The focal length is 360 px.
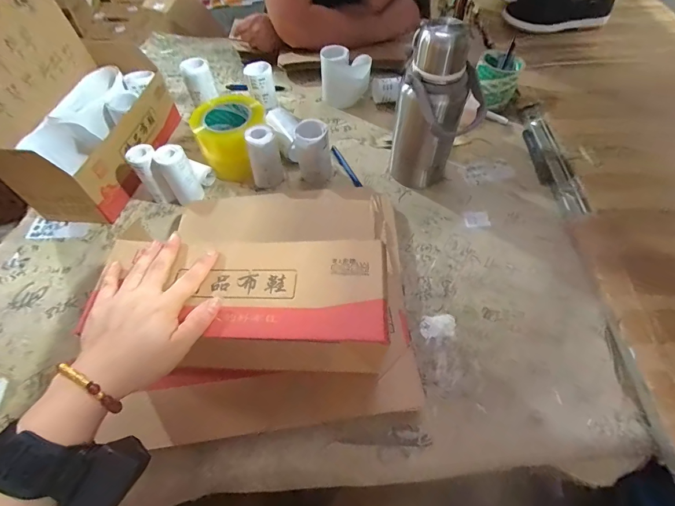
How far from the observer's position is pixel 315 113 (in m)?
0.765

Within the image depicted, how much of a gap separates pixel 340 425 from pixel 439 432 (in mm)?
120

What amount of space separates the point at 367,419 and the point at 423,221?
1.029 ft

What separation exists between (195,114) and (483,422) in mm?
639

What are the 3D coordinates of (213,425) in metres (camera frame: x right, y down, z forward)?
(-0.139, 0.193, 0.401)

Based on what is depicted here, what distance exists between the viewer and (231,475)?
422 millimetres

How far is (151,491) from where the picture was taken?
1.321 feet

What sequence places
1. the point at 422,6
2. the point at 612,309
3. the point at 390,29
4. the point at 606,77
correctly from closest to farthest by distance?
1. the point at 612,309
2. the point at 606,77
3. the point at 390,29
4. the point at 422,6

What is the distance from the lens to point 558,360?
465 mm

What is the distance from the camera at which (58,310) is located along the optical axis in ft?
1.635

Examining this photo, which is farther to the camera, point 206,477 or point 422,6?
point 422,6

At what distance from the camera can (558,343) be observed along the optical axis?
476 mm

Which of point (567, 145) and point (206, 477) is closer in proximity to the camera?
point (206, 477)

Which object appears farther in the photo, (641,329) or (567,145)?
(567,145)

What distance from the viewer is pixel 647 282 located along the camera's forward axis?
475 mm

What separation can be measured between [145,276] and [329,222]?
0.914 feet

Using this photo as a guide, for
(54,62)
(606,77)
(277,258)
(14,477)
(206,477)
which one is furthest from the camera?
(606,77)

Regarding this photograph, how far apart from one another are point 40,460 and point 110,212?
1.496 feet

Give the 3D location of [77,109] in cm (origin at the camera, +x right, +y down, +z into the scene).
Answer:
(-42.4, -23.5, 58.4)

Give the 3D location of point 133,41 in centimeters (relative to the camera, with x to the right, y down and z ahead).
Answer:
(-69.4, -71.8, 121.7)

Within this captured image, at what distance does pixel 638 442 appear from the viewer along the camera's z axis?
41.9cm

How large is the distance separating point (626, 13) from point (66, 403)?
138.2cm

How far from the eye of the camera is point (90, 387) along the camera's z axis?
266 mm
